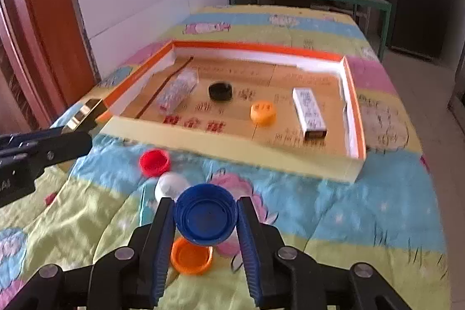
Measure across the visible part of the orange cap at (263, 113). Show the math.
Real span ~ 2.9 cm
Edges: (250, 113), (275, 113)
Apparent span = 275 - 250 = 25 px
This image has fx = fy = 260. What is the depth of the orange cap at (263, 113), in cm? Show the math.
Depth = focal length * real span / apparent span = 260 * 2.9 / 25 = 30.2 cm
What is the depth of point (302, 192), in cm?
21.4
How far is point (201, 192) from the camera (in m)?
0.12
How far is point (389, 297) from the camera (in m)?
0.05
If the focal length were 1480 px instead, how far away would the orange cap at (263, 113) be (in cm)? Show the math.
Depth = focal length * real span / apparent span = 1480 * 2.9 / 25 = 171.7 cm
